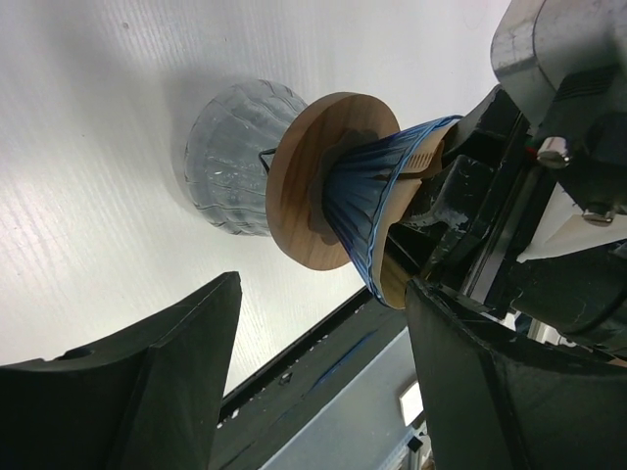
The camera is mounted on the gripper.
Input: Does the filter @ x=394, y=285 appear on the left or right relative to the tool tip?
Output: right
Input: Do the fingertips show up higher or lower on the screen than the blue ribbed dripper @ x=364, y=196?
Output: lower
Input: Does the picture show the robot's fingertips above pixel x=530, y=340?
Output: yes
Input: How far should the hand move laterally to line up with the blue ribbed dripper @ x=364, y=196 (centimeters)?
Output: 1.8 centimeters right
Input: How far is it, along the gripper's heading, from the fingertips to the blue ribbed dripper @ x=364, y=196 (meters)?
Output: around 0.034 meters
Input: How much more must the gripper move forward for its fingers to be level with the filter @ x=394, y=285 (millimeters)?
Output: around 15 millimeters
